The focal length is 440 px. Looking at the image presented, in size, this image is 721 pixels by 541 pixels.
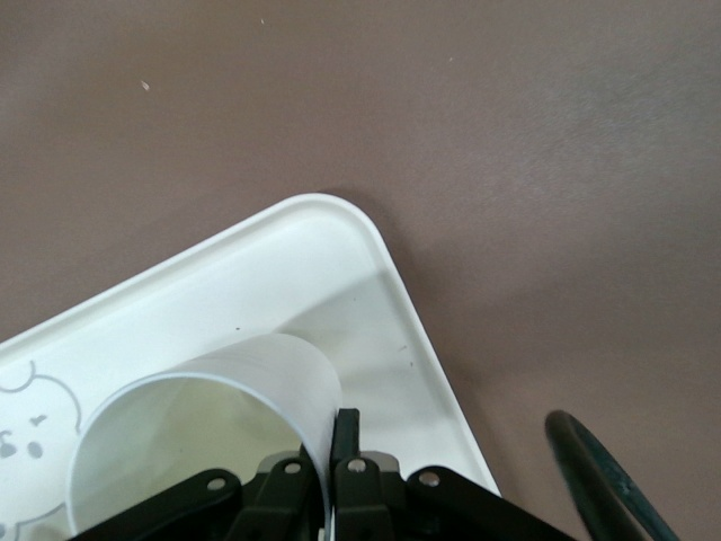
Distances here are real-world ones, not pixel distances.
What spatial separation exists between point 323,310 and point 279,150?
78 mm

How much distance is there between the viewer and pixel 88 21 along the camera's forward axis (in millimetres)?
208

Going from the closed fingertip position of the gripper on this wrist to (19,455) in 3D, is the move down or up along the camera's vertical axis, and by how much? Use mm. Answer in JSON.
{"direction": "down", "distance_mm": 40}

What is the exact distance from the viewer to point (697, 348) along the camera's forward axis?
0.197 metres

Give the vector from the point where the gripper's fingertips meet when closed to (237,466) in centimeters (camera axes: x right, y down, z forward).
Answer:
(-4.3, 2.3, 2.2)

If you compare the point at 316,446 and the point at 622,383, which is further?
the point at 622,383

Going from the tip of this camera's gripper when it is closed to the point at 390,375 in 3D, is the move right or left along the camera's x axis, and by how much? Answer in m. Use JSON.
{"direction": "right", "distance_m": 0.024}

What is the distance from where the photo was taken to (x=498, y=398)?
0.208m

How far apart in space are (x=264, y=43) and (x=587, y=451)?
0.676 feet

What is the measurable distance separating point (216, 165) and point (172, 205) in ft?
0.099

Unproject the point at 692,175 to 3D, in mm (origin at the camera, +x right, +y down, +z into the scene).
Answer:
(144, -42, 189)

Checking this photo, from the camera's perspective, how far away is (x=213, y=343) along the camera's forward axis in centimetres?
21.6

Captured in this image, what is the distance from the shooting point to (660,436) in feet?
0.664

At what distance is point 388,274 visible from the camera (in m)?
0.202

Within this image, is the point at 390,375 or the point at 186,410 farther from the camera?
the point at 390,375

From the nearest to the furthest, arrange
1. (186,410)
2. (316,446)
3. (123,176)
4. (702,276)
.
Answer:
1. (316,446)
2. (186,410)
3. (702,276)
4. (123,176)

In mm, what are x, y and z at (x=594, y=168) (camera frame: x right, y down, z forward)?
(103, -46, 193)

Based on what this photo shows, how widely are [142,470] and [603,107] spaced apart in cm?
23.1

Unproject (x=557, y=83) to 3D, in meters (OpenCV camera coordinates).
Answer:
(0.085, -0.083, 0.190)

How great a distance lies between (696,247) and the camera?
0.192m

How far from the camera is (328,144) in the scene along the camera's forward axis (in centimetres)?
20.3

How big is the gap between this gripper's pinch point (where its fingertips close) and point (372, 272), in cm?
7.3

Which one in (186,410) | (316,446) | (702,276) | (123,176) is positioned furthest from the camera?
(123,176)

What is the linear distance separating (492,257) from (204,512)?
0.153 metres

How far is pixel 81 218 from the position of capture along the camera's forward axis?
21.9 centimetres

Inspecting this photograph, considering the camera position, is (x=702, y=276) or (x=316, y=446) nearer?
(x=316, y=446)

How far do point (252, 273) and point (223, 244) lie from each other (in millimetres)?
20
